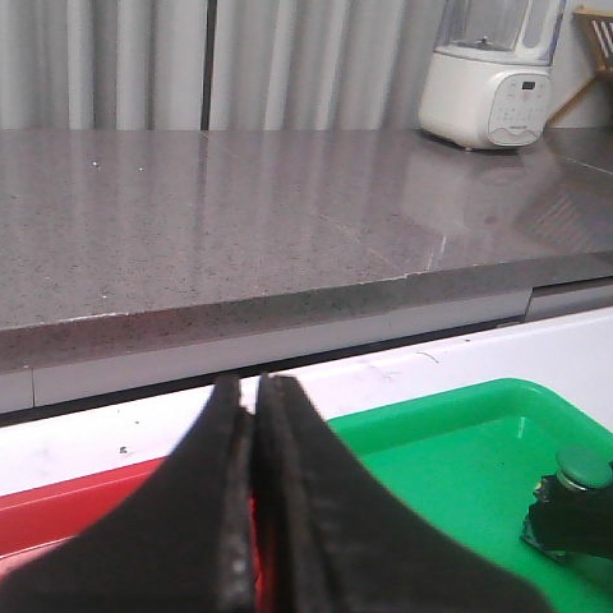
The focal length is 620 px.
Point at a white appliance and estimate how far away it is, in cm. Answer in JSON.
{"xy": [487, 90], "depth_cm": 116.8}
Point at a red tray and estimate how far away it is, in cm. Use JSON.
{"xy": [5, 530], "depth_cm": 40.9}
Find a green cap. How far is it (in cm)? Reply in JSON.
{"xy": [581, 465], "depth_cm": 42.5}
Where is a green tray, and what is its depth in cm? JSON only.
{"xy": [465, 454], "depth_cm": 53.7}
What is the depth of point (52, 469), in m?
0.49
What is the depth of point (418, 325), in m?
0.70
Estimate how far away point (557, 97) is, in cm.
157.4
